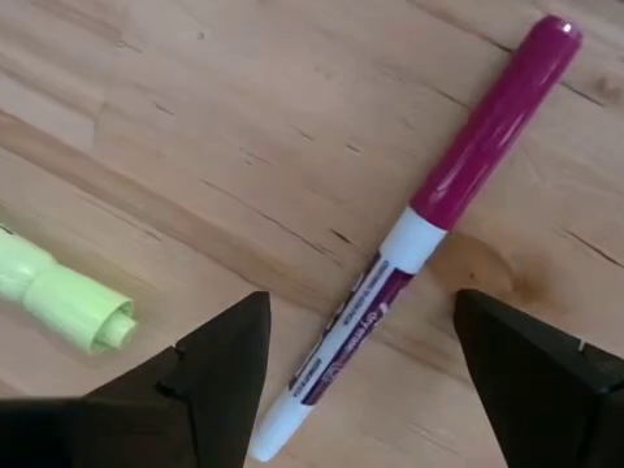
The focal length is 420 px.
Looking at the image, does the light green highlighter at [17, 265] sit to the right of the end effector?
No.
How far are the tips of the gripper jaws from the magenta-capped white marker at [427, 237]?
2.9 centimetres.
